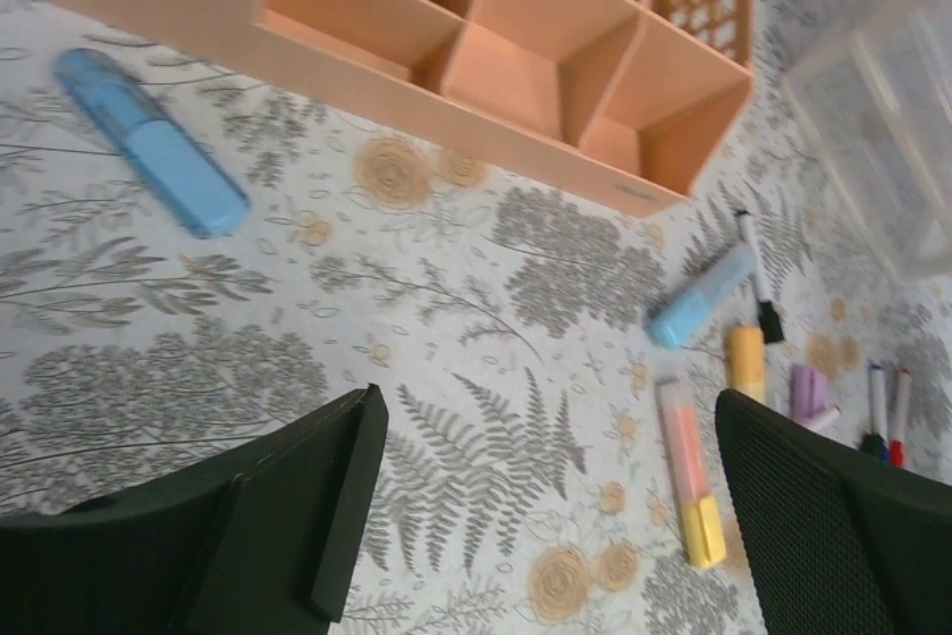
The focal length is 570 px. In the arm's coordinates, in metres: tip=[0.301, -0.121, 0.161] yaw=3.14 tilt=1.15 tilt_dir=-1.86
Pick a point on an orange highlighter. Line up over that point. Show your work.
Orange highlighter: pixel (706, 548)
Going straight down, the gripper lands at: (383, 413)
Offset right in the picture: about 0.201 m
Offset up in the picture: about -0.079 m
Picture right, in the arm's axes = (cos(yaw), sin(yaw)) = (cos(3.14), sin(3.14)) = (-1.000, 0.002)
Picture up, in the arm's axes = (-sin(yaw), cos(yaw)) = (-0.002, -1.000)
Move = offset right * picture right + offset up * picture up = 0.201 * (-1.000, 0.002) + (-0.079) * (-0.002, -1.000) = (-0.201, 0.079) m
Target = tip + move = (0.301, -0.121) + (-0.201, 0.079) = (0.100, -0.042) m
Length of the move = sqrt((-0.201)^2 + 0.079^2) = 0.216 m
Lined up to begin with (within 0.02 m)? 0.216 >= 0.02, so no
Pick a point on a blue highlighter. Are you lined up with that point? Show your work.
Blue highlighter: pixel (686, 314)
Going straight down, the gripper lands at: (383, 413)
Offset right in the picture: about 0.186 m
Offset up in the picture: about 0.067 m
Picture right, in the arm's axes = (cos(yaw), sin(yaw)) = (cos(3.14), sin(3.14)) = (-1.000, 0.002)
Picture up, in the arm's axes = (-sin(yaw), cos(yaw)) = (-0.002, -1.000)
Move = offset right * picture right + offset up * picture up = 0.186 * (-1.000, 0.002) + 0.067 * (-0.002, -1.000) = (-0.186, -0.067) m
Target = tip + move = (0.301, -0.121) + (-0.186, -0.067) = (0.115, -0.188) m
Length of the move = sqrt((-0.186)^2 + (-0.067)^2) = 0.198 m
Lined up (within 0.02 m)? 0.198 >= 0.02, so no
